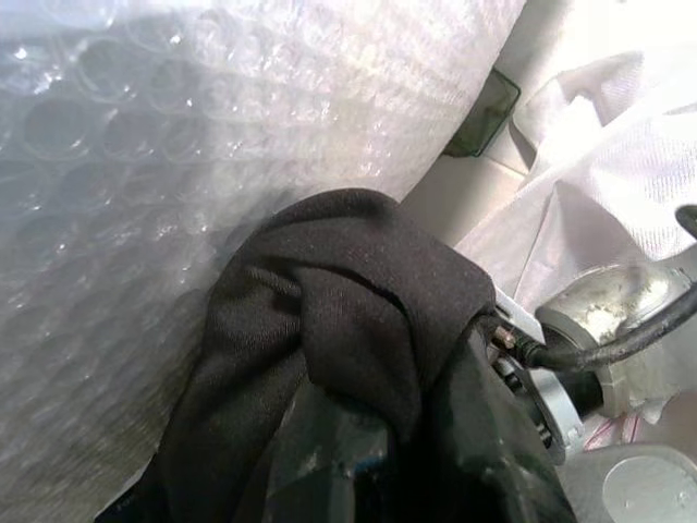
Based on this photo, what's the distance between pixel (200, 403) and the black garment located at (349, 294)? approx. 53 millimeters
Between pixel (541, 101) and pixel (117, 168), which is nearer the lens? pixel (117, 168)
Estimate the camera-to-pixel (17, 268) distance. approx. 69 millimeters
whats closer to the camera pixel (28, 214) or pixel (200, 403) pixel (28, 214)
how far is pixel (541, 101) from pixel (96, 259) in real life approx. 469 millimeters
